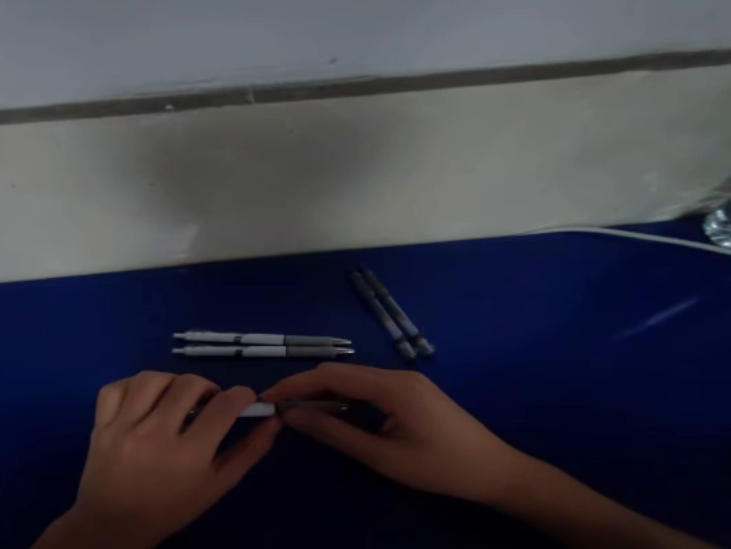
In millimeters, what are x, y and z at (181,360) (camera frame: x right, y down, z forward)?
(-143, 90, 308)

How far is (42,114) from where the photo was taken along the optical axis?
0.25 meters

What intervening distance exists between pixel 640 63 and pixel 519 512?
38.9 cm

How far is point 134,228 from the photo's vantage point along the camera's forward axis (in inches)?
13.20

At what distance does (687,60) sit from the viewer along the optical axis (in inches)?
15.60

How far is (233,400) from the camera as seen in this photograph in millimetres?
222

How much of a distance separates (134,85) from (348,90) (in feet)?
0.46

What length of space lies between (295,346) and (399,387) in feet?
0.41

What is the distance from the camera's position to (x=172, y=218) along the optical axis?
34.1cm

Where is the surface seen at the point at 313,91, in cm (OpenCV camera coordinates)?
(-3.8, -15.8, 30.7)

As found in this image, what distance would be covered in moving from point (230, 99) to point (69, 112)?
106 mm

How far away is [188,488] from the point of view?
0.615 ft

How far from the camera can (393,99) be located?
33.2 centimetres

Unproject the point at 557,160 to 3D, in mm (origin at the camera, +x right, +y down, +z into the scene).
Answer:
(150, -120, 440)

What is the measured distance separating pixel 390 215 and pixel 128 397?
1.012 ft

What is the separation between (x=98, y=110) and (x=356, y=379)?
276 millimetres

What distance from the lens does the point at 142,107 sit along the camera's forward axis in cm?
27.0

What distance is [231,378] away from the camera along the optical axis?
1.007ft
